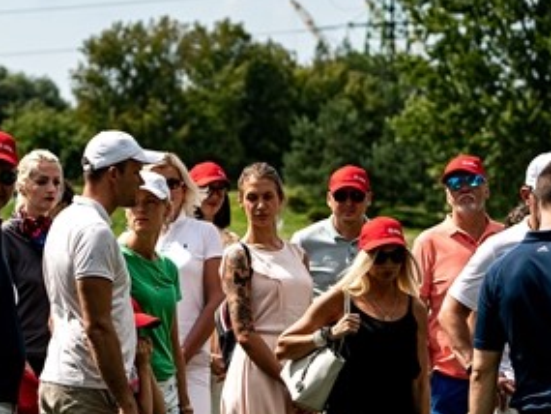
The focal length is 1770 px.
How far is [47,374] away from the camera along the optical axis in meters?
8.29

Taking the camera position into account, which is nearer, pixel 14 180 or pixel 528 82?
pixel 14 180

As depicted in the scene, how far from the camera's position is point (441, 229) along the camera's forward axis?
1103cm

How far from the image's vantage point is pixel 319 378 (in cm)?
896

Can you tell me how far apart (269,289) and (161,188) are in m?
1.41

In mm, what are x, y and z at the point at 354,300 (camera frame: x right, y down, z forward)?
(408, 485, 9208)

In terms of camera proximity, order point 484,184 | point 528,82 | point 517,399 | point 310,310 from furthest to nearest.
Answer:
point 528,82 → point 484,184 → point 310,310 → point 517,399

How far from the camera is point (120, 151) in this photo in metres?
8.34

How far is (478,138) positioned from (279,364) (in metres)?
55.1

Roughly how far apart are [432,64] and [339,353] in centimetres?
5927

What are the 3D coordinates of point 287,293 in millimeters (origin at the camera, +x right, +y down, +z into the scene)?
(67, 497, 10275)

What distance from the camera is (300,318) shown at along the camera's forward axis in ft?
31.8

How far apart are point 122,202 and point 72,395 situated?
0.96m

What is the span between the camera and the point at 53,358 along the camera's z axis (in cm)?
829

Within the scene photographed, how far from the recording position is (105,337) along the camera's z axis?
7.94 m

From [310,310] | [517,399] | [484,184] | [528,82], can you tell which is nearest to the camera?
[517,399]

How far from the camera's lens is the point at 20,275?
984 centimetres

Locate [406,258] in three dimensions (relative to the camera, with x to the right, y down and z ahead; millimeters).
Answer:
(668, 263, 9150)

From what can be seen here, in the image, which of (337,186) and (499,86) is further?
(499,86)

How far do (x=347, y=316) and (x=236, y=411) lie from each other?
1.27 metres

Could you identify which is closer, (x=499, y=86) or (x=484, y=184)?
(x=484, y=184)

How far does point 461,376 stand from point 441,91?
188ft

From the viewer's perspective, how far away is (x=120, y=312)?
8.24 m
